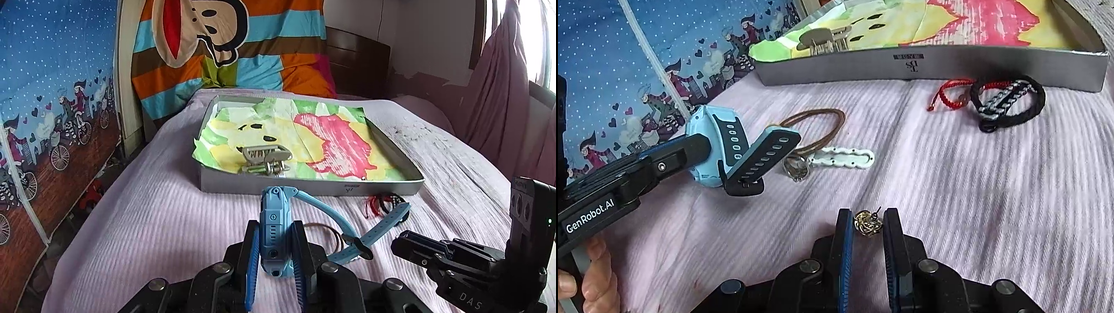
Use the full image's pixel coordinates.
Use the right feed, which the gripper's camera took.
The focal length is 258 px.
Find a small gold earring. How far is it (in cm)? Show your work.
Pixel: (868, 224)
Edge pixels: (866, 209), (869, 236)
Size in pixels = sqrt((869 - 866)^2 + (236 - 209)^2) = 27 px
Real size: about 1.3 cm
Depth = focal length * real size / size in pixels = 258 * 1.3 / 27 = 12.4 cm
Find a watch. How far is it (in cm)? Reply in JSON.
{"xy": [725, 137], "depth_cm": 13.5}
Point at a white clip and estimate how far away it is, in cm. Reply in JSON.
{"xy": [844, 158], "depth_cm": 16.2}
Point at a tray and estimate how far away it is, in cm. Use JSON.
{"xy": [944, 69], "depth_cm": 18.0}
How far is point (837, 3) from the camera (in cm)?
39.1
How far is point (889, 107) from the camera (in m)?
0.182
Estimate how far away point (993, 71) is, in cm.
16.1
